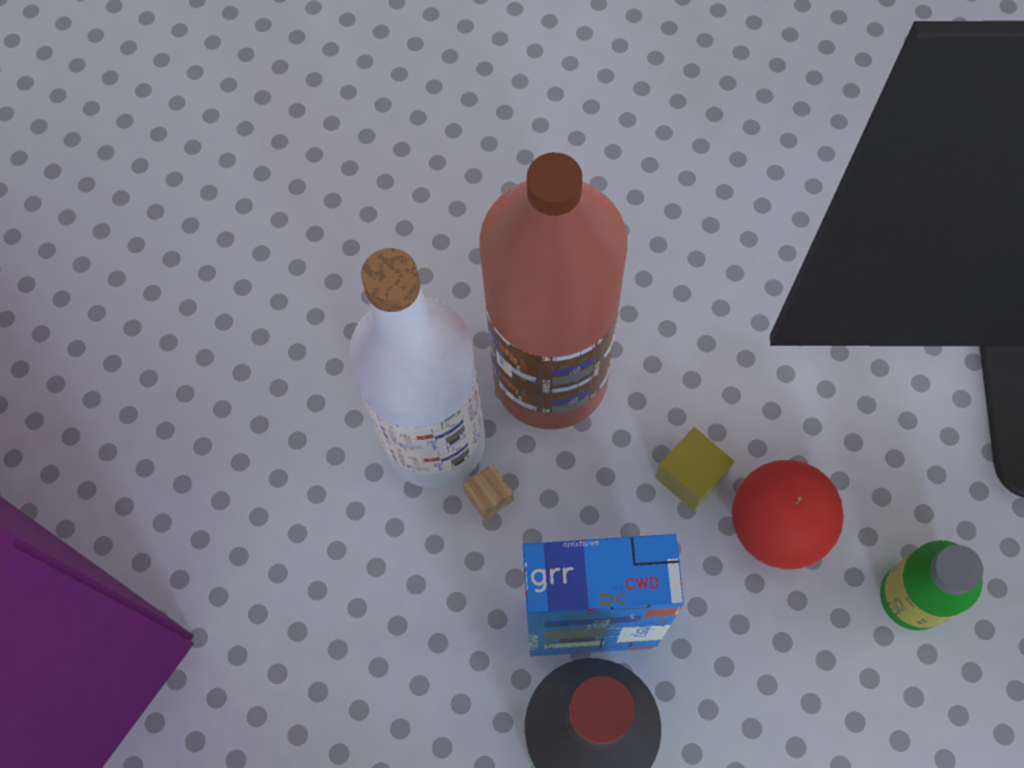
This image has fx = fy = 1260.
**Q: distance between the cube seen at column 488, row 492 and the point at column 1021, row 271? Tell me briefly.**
That's roughly 38.6cm.

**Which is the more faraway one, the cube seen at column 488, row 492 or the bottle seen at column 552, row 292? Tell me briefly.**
The cube sits farther back.

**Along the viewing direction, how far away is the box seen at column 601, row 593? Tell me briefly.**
It's about 71.9cm away.

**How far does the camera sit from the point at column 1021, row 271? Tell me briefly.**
The point at column 1021, row 271 sits about 74.1cm away.

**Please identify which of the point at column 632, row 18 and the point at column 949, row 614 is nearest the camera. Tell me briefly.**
The nearer one is the point at column 949, row 614.

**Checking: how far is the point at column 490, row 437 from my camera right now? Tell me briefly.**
It's roughly 94.9cm from the lens.

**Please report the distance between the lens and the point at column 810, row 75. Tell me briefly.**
Roughly 104.7cm.

